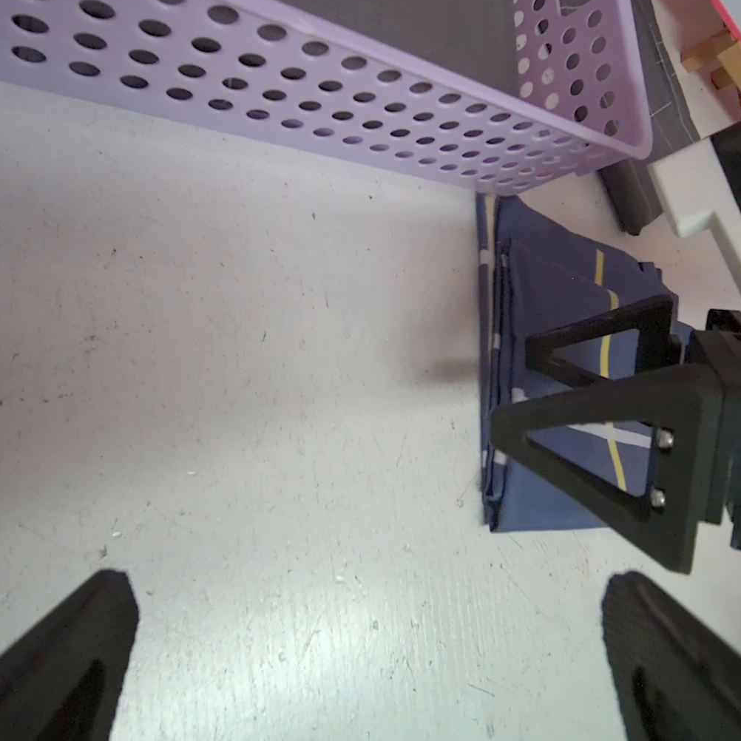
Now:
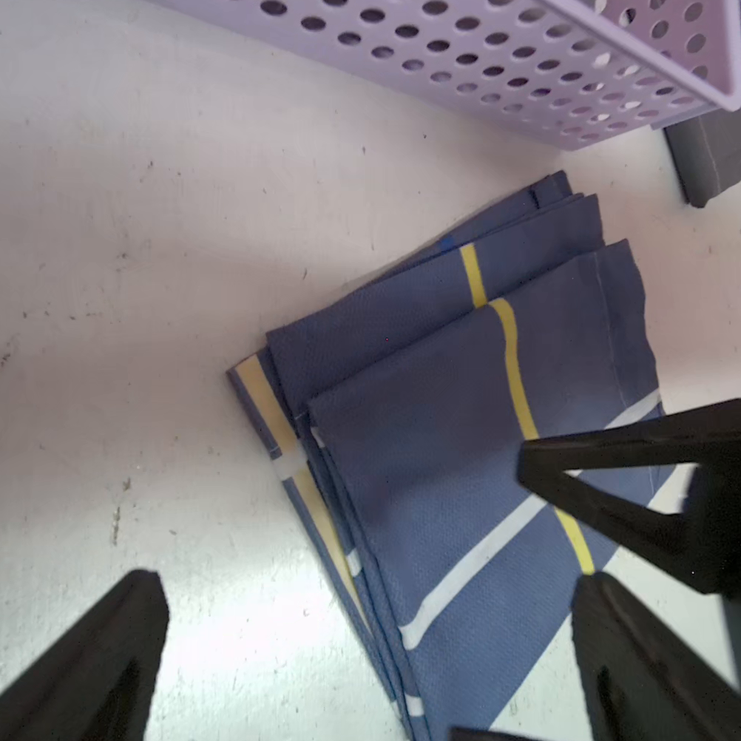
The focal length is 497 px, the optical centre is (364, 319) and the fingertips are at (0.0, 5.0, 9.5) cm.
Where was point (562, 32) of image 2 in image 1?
[479, 108]
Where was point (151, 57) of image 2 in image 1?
[110, 154]
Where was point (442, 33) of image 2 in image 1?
[374, 115]
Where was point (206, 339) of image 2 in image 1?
[173, 406]
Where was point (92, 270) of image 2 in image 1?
[63, 354]
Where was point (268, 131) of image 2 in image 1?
[223, 209]
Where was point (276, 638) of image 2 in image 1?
[254, 684]
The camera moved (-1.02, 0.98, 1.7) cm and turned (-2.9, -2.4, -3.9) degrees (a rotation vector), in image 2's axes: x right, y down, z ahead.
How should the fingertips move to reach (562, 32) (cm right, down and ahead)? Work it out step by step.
Same point in image 1: (479, 108)
Lens distortion: small
With the camera's turn undone = (479, 108) rotated by (2.9, 2.4, 3.9) degrees = (520, 84)
Disparity in y = 84 - 32 = 52 px
Pixels from centre = 84 - 319 = -235 px
Depth = (focal length * move down - pixels from centre * move ahead) / disparity = (497 * 0.98 - (-235) * 1.7) / 52 = (487.06 - (-399.5)) / 52 = 886.56 / 52 = 17.0 cm
Right of the camera: about 6.8 cm
Down from the camera: about -9.2 cm
From the fingertips = (right, down, depth) - fingertips = (6.8, -9.2, 17.0) - (0.0, 5.0, 9.5) = (6.8, -14.2, 7.5) cm
Would closing now pinch that exact spot? no
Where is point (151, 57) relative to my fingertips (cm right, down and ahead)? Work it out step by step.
Same point in image 1: (110, 154)
Lens distortion: small, but non-square pixels can throw off triangulation
Depth by eye: about 16.4 cm
Right of the camera: about -7.1 cm
Down from the camera: about -8.1 cm
From the fingertips = (right, down, depth) - fingertips = (-7.1, -8.1, 16.4) - (0.0, 5.0, 9.5) = (-7.1, -13.1, 6.9) cm
Would closing now pinch that exact spot? no
